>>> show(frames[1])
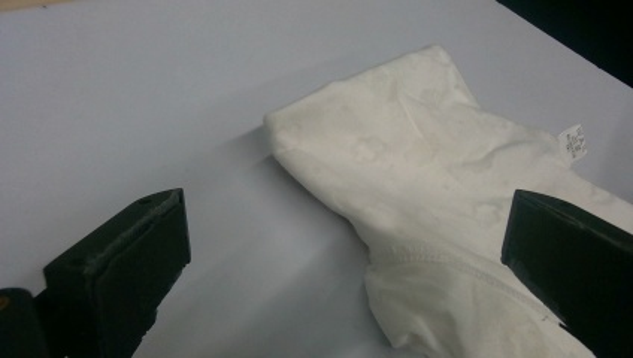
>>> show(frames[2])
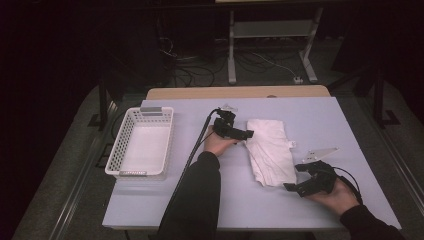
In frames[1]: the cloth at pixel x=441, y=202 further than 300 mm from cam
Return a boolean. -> false
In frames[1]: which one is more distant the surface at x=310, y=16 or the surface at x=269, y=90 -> the surface at x=310, y=16
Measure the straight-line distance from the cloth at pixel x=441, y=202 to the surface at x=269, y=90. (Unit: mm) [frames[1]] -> 109 mm
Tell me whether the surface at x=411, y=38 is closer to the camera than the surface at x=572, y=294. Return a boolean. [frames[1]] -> false
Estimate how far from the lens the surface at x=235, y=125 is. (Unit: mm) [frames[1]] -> 162 mm
